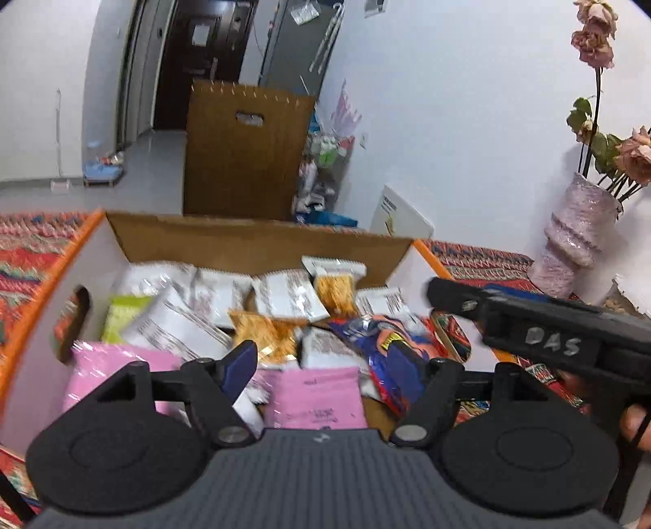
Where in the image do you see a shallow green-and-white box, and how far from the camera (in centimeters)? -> I can't tell, because I don't see any shallow green-and-white box.
Is the box at (252, 243) at less than 10 cm from the camera? -> No
